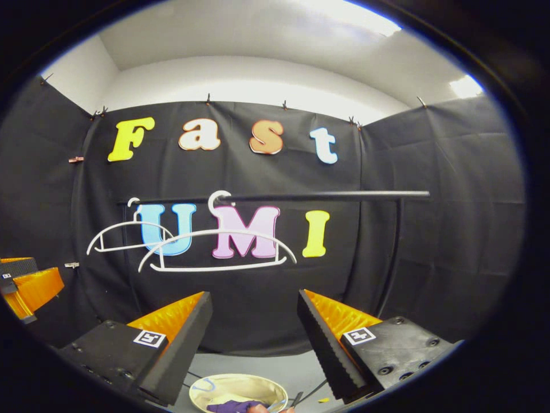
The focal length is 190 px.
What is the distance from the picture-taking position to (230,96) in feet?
3.303

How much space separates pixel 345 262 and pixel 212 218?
0.892 metres

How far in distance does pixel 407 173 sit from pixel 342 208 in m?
0.499

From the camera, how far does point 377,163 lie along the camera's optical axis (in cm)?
110.0

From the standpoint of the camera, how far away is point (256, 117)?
0.988 metres

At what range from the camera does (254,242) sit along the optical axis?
932 mm

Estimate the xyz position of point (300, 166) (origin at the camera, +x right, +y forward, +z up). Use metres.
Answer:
(0.151, 1.034, 0.263)

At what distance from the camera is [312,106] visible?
1197 millimetres

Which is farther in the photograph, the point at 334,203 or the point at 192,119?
the point at 334,203

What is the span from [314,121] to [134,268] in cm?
151.1

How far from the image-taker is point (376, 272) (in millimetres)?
981

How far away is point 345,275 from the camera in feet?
3.629

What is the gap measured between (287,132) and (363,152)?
2.069 ft

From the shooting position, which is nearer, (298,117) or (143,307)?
(143,307)

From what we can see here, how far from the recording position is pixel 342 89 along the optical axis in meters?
1.364

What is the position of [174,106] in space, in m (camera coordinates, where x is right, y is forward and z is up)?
(-0.574, 0.827, 0.688)

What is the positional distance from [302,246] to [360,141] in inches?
39.45

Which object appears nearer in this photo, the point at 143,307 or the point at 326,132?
the point at 143,307

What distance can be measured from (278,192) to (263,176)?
125mm

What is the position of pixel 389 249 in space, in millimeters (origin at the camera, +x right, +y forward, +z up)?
(715, 951, -287)

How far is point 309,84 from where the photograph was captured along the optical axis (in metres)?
1.259
